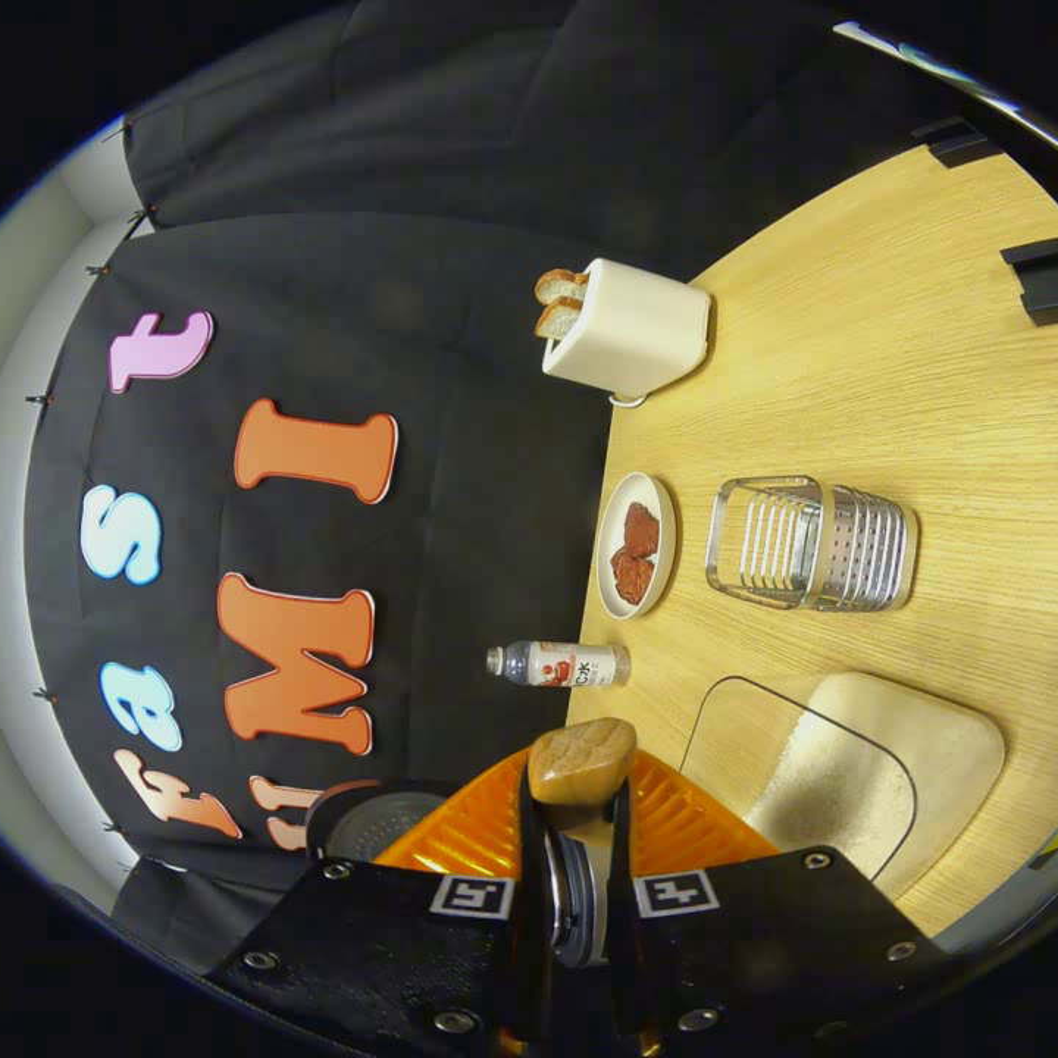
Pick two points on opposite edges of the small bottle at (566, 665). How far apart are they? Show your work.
True size ≈ 19.6 cm
Edges: (486, 662), (629, 668)
Size in the image = √((629 - 486)² + (668 - 662)²) = 143 px
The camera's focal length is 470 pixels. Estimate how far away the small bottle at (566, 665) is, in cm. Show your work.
Depth = focal length · true size / size in the image = 470 · 19.6 / 143 = 64.4 cm
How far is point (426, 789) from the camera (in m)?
0.429
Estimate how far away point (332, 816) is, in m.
0.351
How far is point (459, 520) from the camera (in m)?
0.810
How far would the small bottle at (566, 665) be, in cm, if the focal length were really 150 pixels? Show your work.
Depth = focal length · true size / size in the image = 150 · 19.6 / 143 = 20.6 cm
